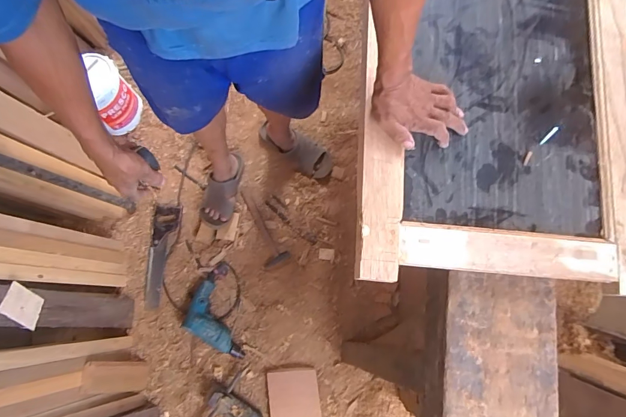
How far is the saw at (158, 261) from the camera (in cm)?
124.8
